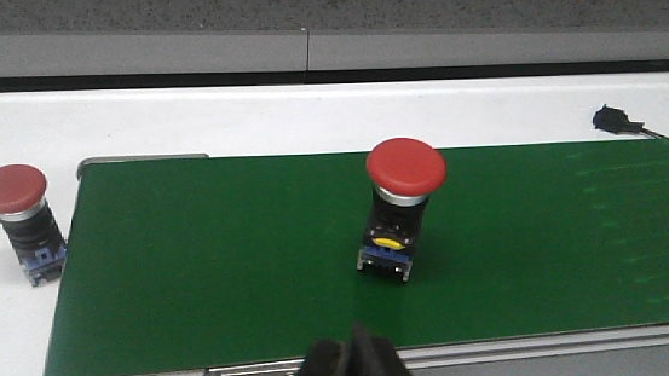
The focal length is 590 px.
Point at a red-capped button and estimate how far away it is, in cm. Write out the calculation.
Location: (404, 166)
Edge pixels: (367, 166), (445, 166)
Size in the image = 445 - 367 = 78 px
True size: about 3.7 cm
Distance = focal length * true size / size in the image = 590 * 3.7 / 78 = 28.0 cm
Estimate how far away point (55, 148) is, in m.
0.475
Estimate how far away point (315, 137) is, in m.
0.510
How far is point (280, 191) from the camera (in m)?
0.371
